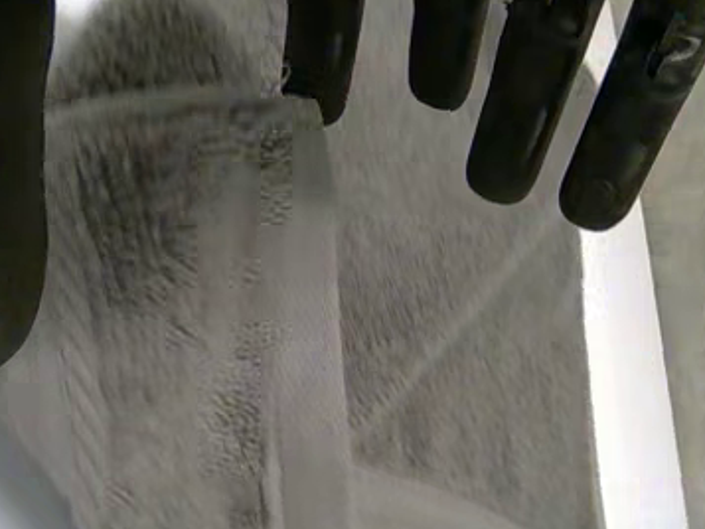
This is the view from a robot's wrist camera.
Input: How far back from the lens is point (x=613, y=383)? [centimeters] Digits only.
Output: 54.2
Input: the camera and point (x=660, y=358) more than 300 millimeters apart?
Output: yes
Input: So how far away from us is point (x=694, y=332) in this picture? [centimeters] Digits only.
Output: 65.9
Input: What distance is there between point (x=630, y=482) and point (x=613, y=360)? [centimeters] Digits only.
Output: 8.5
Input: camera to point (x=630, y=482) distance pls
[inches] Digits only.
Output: 21.0
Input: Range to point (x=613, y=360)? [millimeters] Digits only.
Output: 552
